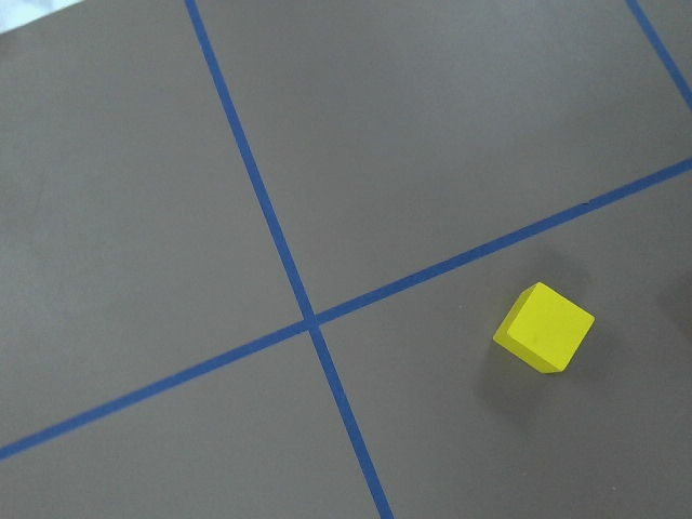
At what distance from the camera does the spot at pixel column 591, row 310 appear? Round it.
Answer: 43 centimeters
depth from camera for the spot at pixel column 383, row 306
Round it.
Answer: 44 centimeters
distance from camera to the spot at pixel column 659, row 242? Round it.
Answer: 44 centimeters
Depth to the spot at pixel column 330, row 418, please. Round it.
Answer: 42 centimeters
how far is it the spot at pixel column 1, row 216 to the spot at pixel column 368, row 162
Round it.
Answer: 35 centimeters
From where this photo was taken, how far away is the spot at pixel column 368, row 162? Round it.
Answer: 46 centimeters
